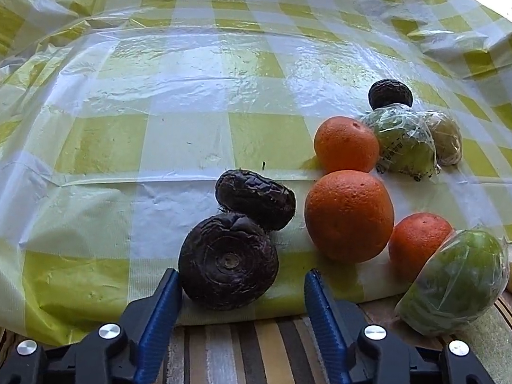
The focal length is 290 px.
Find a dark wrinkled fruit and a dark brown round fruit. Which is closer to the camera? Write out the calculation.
Dark wrinkled fruit: pixel (228, 256), depth ≈ 11.2 cm
Dark brown round fruit: pixel (385, 92), depth ≈ 20.5 cm
Depths: 11.2 < 20.5
Answer: dark wrinkled fruit
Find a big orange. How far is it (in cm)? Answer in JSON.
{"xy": [349, 205], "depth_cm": 11.9}
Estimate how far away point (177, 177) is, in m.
0.16
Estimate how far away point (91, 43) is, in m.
0.25
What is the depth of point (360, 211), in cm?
11.9
